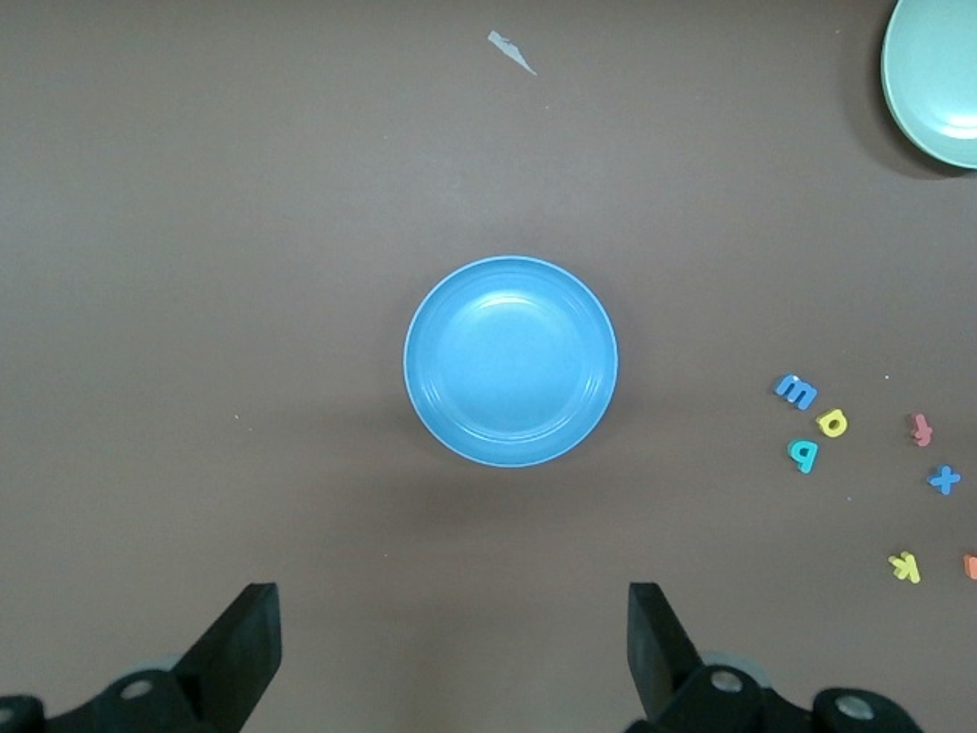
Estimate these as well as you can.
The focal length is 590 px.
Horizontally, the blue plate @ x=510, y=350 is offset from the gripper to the right.
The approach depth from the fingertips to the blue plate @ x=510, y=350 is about 0.401 meters.
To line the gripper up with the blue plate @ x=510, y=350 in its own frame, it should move 0.026 meters right and 0.049 meters up.
